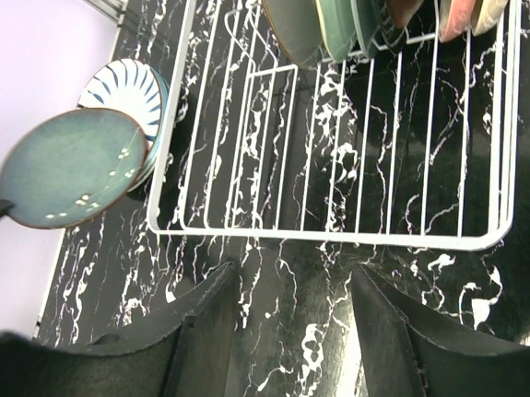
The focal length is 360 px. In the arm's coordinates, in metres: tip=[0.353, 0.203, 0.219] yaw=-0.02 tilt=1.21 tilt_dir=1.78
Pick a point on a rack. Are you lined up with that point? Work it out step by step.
Rack: pixel (283, 152)
Going straight down, the gripper lands at: (418, 300)
Error right in the picture ≈ -0.138 m
Error up in the picture ≈ 0.176 m
Picture right, in the arm's axes = (cos(yaw), sin(yaw)) = (cos(-0.02), sin(-0.02)) = (1.000, -0.020)
Picture up, in the arm's axes = (-sin(yaw), cos(yaw)) = (0.020, 1.000)
Move = error right * picture right + error up * picture up = -0.138 * (1.000, -0.020) + 0.176 * (0.020, 1.000) = (-0.134, 0.179) m
Target = tip + move = (0.353, 0.203) + (-0.134, 0.179) = (0.219, 0.382) m
Length of the move = sqrt((-0.134)^2 + 0.179^2) = 0.224 m
Lined up (within 0.02 m)? 0.224 >= 0.02, so no
